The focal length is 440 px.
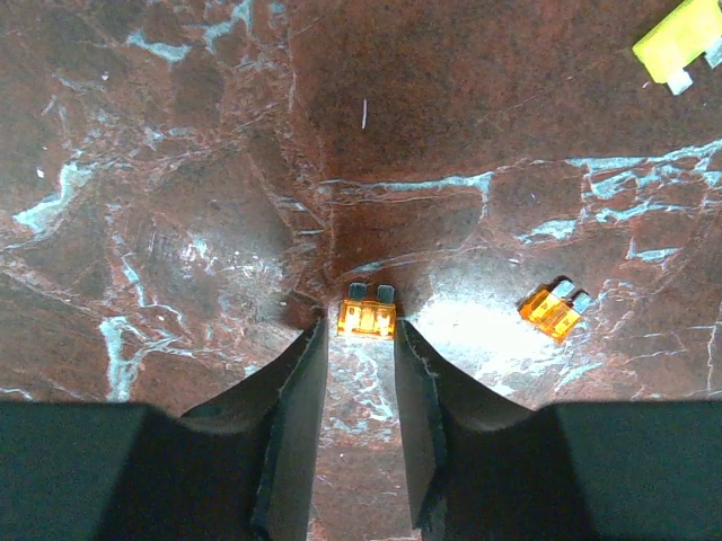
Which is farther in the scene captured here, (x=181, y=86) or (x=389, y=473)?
(x=389, y=473)

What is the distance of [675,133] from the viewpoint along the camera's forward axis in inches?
4.80

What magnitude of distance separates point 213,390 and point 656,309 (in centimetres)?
15.9

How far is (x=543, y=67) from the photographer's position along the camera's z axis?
114 mm

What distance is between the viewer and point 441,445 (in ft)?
0.20

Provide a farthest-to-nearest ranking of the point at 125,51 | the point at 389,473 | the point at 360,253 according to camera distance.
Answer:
the point at 389,473 → the point at 360,253 → the point at 125,51

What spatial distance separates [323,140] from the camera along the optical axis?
12.1 cm

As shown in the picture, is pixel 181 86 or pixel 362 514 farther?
pixel 362 514

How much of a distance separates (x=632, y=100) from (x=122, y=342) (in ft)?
0.57

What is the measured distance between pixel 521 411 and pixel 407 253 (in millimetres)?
71

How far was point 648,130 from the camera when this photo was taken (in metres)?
0.12

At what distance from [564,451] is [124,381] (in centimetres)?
16.5

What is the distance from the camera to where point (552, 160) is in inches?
4.92

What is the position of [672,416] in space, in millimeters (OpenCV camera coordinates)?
(24, 11, 34)

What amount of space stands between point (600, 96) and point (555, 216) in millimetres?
35

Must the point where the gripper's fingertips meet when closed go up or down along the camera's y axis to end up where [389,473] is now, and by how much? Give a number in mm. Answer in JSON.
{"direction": "down", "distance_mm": 67}

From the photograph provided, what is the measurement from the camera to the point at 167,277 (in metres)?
0.14

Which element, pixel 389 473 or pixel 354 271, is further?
pixel 389 473

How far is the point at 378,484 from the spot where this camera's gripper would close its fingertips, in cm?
8.4

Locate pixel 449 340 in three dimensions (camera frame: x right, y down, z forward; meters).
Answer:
(0.030, 0.024, 0.154)

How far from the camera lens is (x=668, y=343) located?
6.14 inches

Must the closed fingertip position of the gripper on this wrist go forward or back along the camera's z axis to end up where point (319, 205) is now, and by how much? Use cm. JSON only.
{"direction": "back", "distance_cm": 2.0}

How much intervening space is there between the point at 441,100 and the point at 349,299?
2.60 inches

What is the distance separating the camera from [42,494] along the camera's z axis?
0.03 m

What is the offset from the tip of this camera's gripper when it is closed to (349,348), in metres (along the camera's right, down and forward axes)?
(0.002, 0.009, 0.005)

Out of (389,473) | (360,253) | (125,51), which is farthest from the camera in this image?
(389,473)

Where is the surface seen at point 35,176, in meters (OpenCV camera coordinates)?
(-0.093, -0.027, 0.124)
